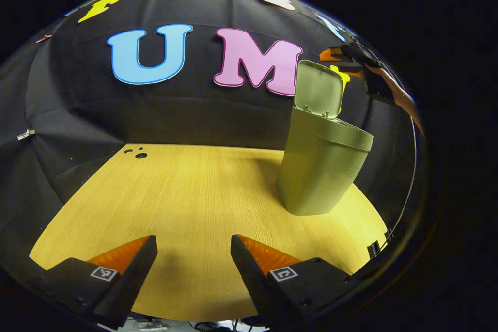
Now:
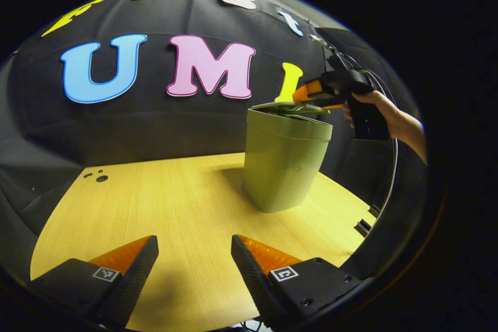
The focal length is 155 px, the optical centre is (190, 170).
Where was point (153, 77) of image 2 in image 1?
[201, 66]
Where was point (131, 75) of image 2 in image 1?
[178, 62]
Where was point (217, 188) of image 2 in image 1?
[251, 182]
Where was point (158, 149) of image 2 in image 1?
[200, 136]
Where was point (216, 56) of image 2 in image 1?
[263, 51]
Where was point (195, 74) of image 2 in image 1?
[242, 67]
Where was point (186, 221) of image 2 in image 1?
[213, 209]
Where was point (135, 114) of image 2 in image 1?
[181, 99]
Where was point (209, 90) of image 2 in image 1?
[255, 84]
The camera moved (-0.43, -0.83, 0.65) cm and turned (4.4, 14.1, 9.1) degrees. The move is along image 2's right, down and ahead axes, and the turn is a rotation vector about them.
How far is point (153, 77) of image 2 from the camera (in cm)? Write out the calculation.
Match in image 1: (201, 66)
Lens distortion: too large to triangulate
Depth by eye ~ 45.0 cm
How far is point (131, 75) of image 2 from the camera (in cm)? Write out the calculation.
Match in image 1: (178, 62)
Lens distortion: too large to triangulate
Depth by eye ~ 41.7 cm
